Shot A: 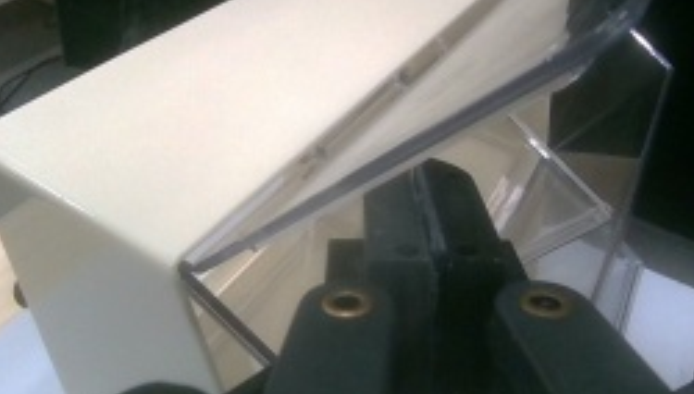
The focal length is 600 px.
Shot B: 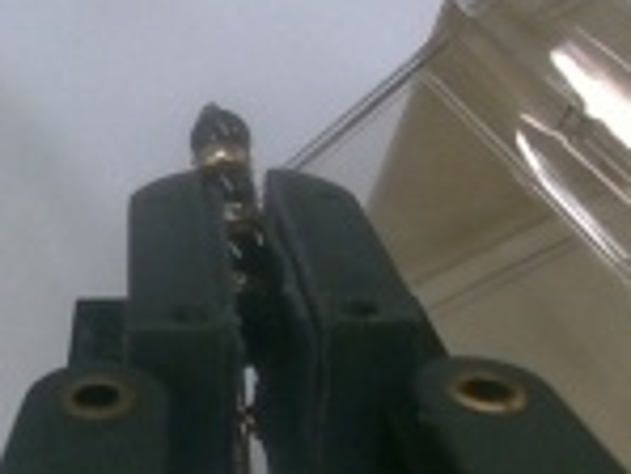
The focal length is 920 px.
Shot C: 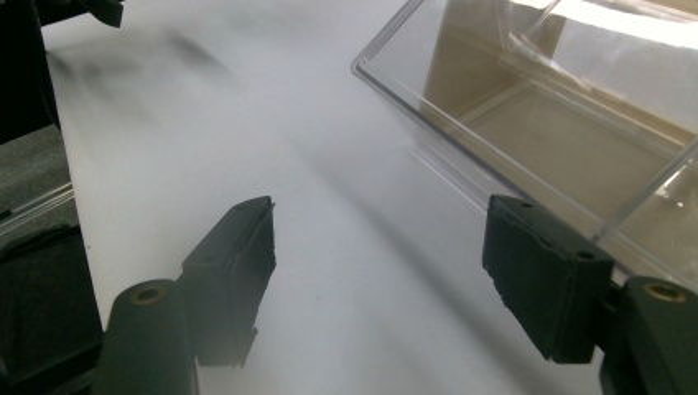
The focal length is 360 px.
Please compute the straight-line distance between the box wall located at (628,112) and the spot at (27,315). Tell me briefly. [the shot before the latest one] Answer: Roughly 21.3 centimetres in a straight line.
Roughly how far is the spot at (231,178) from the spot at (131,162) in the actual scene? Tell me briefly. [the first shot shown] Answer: I'd say 2.3 centimetres.
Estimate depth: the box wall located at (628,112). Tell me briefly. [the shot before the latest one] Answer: 20.5 centimetres from the camera.
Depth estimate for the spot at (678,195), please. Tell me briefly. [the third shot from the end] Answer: It's about 121.2 centimetres away.
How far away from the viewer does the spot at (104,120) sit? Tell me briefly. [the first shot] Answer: Estimated at 14.2 centimetres.
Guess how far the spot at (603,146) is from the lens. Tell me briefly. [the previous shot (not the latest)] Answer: Somewhere near 21.3 centimetres.
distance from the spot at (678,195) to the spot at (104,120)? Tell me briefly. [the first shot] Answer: roughly 129.6 centimetres
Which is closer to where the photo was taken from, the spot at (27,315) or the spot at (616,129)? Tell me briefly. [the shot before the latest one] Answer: Looks like the spot at (616,129).
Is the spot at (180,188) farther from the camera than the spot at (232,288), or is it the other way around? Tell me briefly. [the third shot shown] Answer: The more distant is the spot at (180,188).
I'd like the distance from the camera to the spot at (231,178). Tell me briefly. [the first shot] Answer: Looks like 13.2 centimetres.
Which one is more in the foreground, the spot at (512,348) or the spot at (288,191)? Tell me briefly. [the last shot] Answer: The spot at (512,348), by the look of it.
